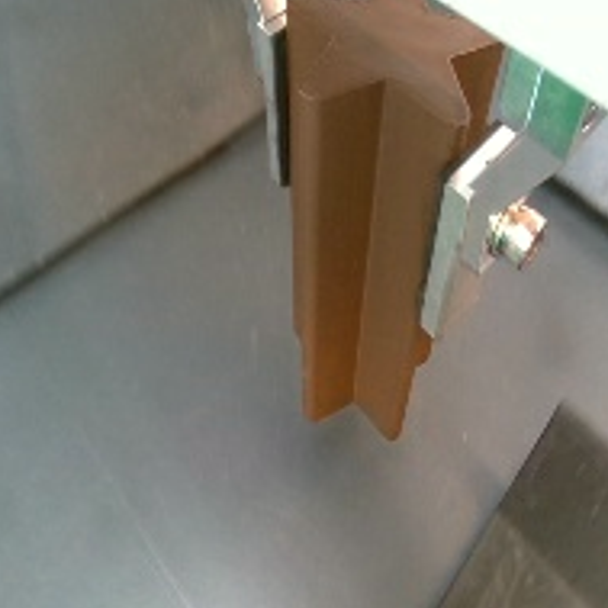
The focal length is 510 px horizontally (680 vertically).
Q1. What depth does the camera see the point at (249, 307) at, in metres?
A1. 0.246

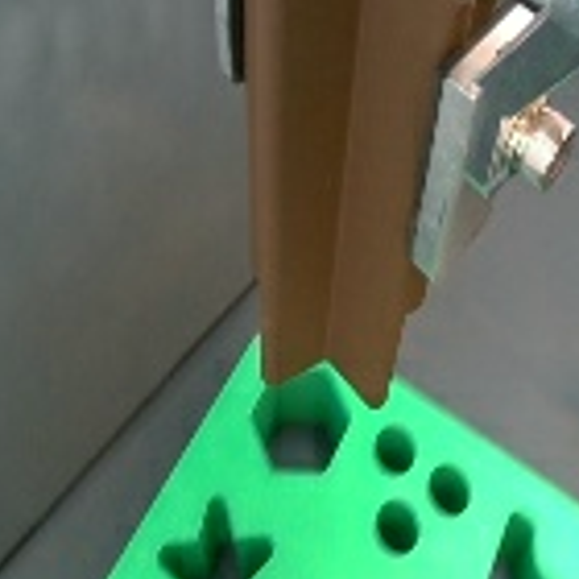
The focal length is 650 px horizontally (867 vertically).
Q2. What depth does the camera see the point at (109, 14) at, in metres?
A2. 0.393

